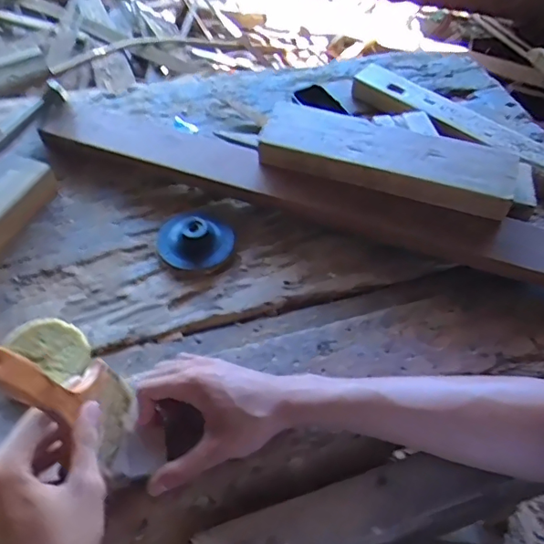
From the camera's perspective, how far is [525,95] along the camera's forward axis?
2.07 m

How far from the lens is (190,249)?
22.70 inches

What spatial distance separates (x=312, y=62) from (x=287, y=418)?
1941 millimetres

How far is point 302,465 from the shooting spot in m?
0.46

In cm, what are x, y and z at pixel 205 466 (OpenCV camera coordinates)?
(-5.4, 15.9, 42.1)

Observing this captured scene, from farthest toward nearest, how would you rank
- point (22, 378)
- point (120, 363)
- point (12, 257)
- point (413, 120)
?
point (413, 120) → point (12, 257) → point (120, 363) → point (22, 378)

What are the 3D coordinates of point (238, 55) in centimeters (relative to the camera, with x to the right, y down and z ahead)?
(-12.7, -82.7, 197.0)

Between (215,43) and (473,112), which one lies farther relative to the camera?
(215,43)

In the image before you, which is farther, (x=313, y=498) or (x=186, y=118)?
(x=186, y=118)

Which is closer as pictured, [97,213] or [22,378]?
[22,378]

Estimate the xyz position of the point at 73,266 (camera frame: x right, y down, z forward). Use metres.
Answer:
(-0.223, -0.007, 0.580)

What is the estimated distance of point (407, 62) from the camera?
0.83 m

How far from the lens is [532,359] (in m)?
0.52

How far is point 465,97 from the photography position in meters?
0.79

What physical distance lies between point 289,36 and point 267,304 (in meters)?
2.17

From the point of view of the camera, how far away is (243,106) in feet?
2.46

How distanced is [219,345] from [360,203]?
225mm

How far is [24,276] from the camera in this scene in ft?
1.86

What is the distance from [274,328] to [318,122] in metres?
0.25

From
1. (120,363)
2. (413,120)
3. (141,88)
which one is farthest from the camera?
(141,88)

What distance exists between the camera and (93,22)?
1.53 meters

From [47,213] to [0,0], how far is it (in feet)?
4.26

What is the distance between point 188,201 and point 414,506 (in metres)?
0.42
